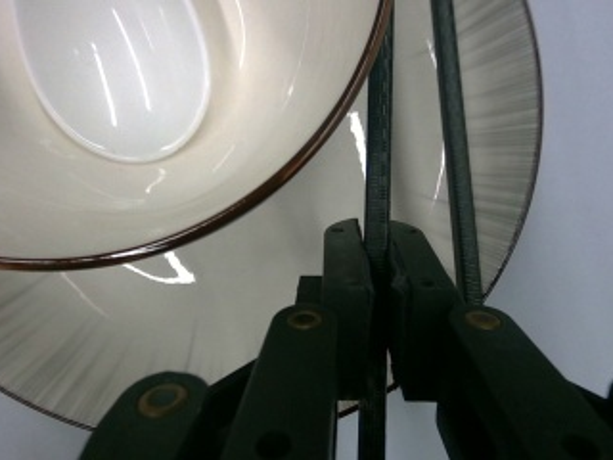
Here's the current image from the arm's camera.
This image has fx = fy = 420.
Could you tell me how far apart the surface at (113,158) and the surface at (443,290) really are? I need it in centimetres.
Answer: 9.2cm
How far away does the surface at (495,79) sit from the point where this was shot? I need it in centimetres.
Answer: 12.4cm
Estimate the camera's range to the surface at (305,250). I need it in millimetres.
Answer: 138mm
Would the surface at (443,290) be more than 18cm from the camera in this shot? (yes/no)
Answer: no
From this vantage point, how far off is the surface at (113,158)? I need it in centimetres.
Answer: 11.5cm
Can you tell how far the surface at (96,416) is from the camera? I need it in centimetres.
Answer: 11.6cm
